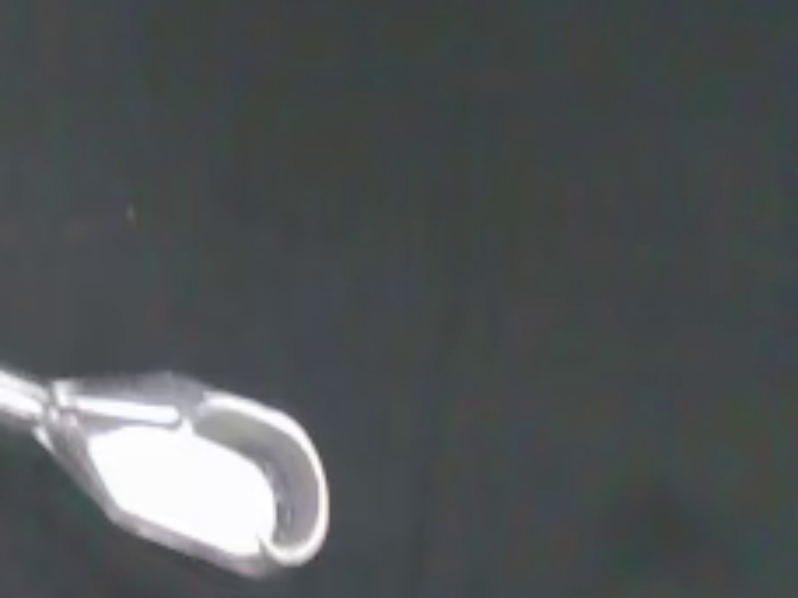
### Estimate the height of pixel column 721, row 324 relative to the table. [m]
0.000

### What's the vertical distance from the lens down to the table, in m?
0.407

